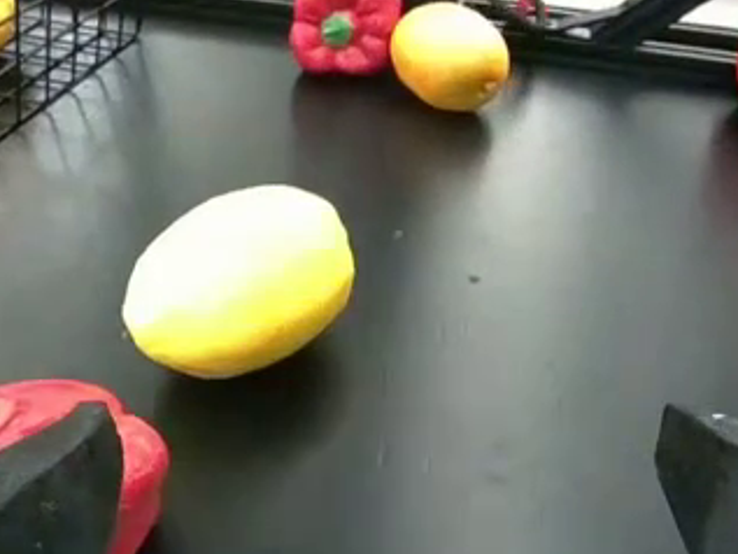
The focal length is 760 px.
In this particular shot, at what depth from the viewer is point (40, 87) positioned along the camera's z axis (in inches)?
17.54

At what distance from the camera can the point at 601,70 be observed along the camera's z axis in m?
0.523

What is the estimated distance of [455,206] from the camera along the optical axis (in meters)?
0.375

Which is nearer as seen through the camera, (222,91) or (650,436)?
(650,436)

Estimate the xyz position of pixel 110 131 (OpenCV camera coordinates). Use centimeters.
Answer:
(-14.3, -8.0, 41.0)

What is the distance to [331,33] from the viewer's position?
1.526ft

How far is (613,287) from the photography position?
1.094 ft

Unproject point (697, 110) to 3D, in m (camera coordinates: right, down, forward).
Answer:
(0.204, -0.104, 0.485)

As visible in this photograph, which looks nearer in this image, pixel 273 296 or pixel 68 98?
pixel 273 296

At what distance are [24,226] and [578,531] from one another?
0.263 m

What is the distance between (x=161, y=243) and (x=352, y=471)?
102 millimetres

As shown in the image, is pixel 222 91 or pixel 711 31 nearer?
pixel 222 91

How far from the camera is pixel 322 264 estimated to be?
26.6 centimetres

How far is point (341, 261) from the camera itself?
27.4 centimetres

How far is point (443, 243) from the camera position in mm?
349

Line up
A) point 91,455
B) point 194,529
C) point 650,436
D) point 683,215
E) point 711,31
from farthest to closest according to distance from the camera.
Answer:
1. point 711,31
2. point 683,215
3. point 650,436
4. point 194,529
5. point 91,455

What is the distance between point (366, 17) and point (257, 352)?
0.285m

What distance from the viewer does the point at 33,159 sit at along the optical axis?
0.380 meters

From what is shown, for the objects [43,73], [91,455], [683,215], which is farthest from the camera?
[43,73]

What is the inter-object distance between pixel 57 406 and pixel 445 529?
11.9 centimetres

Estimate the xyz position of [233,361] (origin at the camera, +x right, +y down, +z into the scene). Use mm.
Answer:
(-46, 29, 252)

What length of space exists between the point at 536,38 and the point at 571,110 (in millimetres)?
88

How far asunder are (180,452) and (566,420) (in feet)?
0.441
